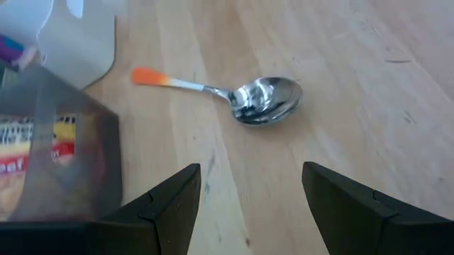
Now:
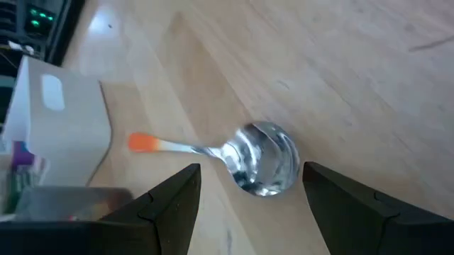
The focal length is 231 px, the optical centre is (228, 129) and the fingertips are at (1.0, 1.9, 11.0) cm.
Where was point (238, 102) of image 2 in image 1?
[255, 63]
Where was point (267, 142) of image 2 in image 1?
[281, 84]
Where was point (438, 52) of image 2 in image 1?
[402, 68]
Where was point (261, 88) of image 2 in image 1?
[277, 58]
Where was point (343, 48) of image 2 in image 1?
[345, 48]
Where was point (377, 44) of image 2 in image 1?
[367, 52]
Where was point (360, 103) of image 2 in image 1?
[347, 84]
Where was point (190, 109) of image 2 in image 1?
[208, 59]
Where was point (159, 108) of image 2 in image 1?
[177, 51]
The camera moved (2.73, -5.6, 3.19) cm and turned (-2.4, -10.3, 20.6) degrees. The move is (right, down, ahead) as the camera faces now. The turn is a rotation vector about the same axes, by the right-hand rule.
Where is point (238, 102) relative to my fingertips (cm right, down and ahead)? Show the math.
Match in image 1: (255, 63)
Lens distortion: small
With the camera's turn undone = (255, 63) rotated by (2.4, 10.3, -20.6) degrees = (270, 37)
Parallax in y = 37 - 102 = -65 px
Pixels from centre = 37 - 129 = -92 px
Depth = (focal length × move down - pixels from centre × move ahead) / parallax = (231 × (-5.6) - (-92) × 3.19) / (-65) = (-1293.6 - (-293.48)) / (-65) = -1000.12 / (-65) = 15.4 cm
Right of the camera = (x - centre x) × depth / focal length = (238 - 228) × 15.4 / 231 = 0.7 cm
Down from the camera = (y - centre y) × depth / focal length = (102 - 129) × 15.4 / 231 = -1.8 cm
From the fingertips = (right, down, depth) - fingertips = (0.7, -1.8, 15.4) - (1.0, 1.9, 11.0) = (-0.3, -3.7, 4.4) cm
Between the fingers? no
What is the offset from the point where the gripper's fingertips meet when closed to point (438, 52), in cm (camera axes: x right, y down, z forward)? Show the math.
Match in image 1: (402, 68)
Lens distortion: small
With the camera's turn undone = (402, 68) rotated by (2.4, 10.3, -20.6) degrees = (438, -30)
Parallax in y = -30 - 52 = -82 px
Pixels from centre = -30 - 129 = -159 px
Depth = (focal length × move down - pixels from centre × move ahead) / parallax = (231 × (-5.6) - (-159) × 3.19) / (-82) = (-1293.6 - (-507.21)) / (-82) = -786.39 / (-82) = 9.6 cm
Right of the camera ≈ 8.8 cm
Down from the camera ≈ -3.3 cm
From the fingertips = (right, down, depth) - fingertips = (8.8, -3.3, 9.6) - (1.0, 1.9, 11.0) = (7.8, -5.2, -1.4) cm
Between the fingers? no
